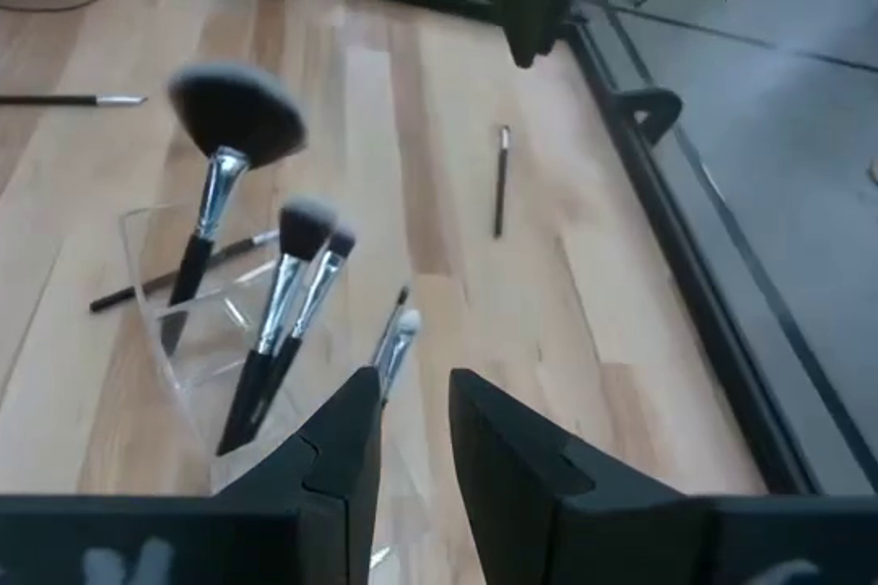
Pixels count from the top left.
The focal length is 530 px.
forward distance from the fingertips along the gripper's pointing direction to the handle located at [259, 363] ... 11.3 cm
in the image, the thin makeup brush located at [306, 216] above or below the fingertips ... above
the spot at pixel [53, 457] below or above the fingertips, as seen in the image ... below
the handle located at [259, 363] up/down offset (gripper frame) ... down: 5.5 cm
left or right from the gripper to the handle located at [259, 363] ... left
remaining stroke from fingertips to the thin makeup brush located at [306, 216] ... 12.6 cm
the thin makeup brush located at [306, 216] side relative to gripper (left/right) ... left
